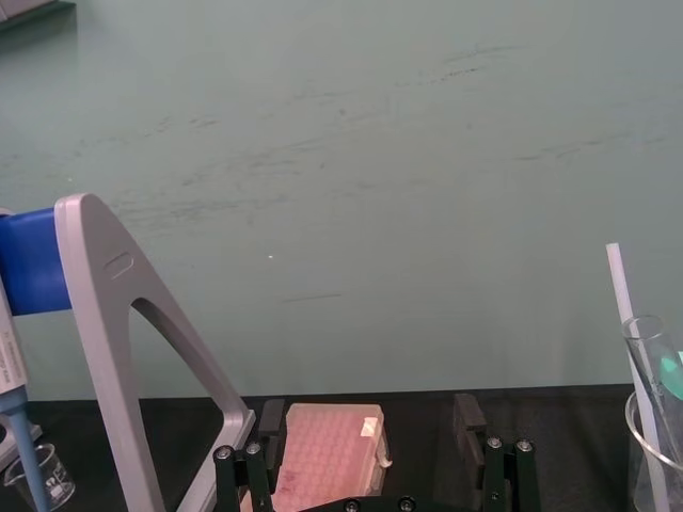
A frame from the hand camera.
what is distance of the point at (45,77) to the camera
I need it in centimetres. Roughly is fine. Around 66 centimetres.
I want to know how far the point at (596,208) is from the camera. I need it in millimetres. Around 580 millimetres.
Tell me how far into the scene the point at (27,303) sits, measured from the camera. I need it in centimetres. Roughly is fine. 29 centimetres, roughly.
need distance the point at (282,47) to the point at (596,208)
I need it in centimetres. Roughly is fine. Straight line: 49 centimetres.
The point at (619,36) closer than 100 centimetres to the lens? Yes.
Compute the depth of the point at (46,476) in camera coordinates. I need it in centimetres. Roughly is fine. 38 centimetres or so.
